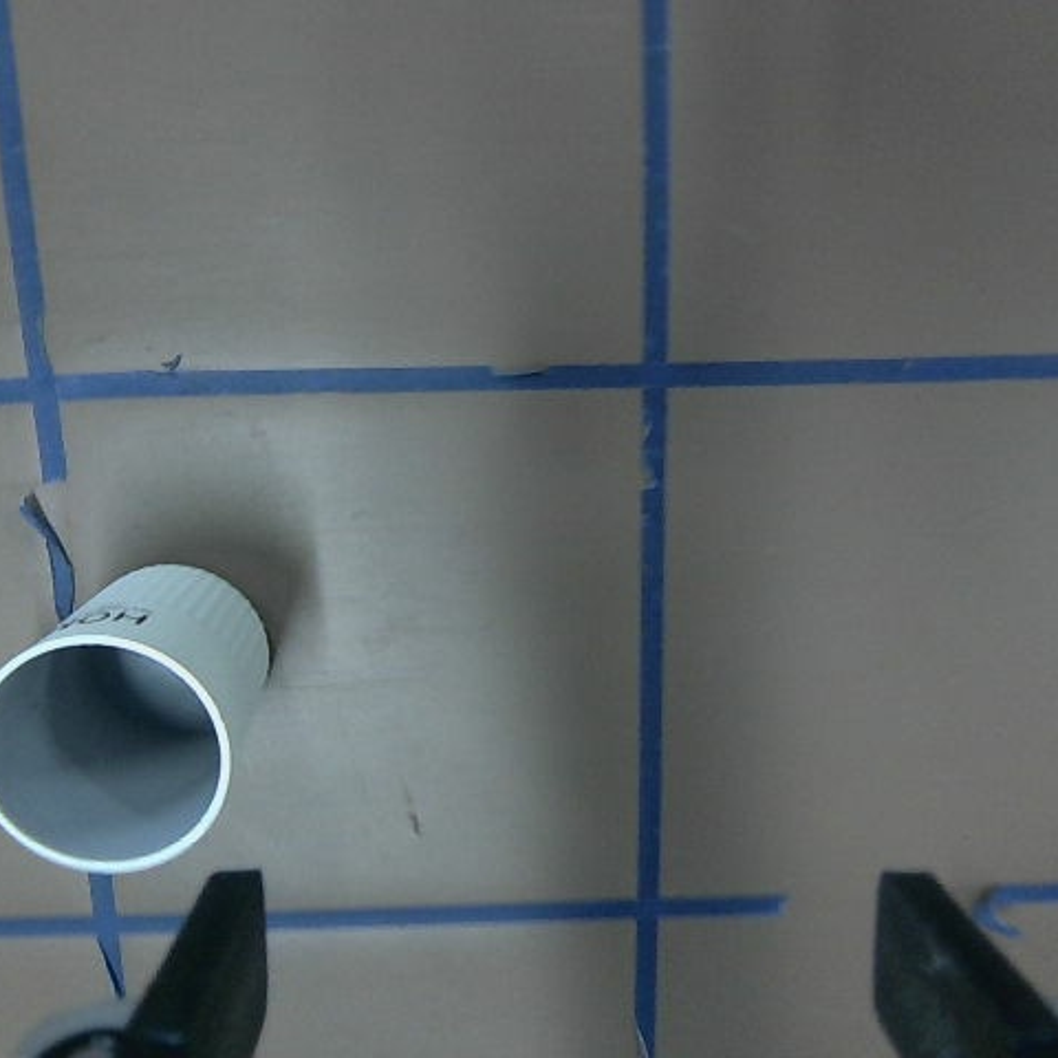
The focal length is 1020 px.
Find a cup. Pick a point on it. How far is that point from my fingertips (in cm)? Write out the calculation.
Where the fingertips would meet: pixel (563, 899), depth ≈ 16.0 cm
Cup: pixel (98, 743), depth ≈ 39.5 cm
Forward = object depth - fingertip depth = 39.5 - 16.0 = 23.5 cm
Right of the fingertips ≈ -16.2 cm
Down from the fingertips ≈ 2.4 cm
Straight-line distance = √(forward² + right² + down²) = √(23.5² + (-16.2)² + 2.4²) = 28.6 cm
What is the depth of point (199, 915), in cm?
13.1
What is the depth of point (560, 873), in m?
0.450
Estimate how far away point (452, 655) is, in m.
0.424
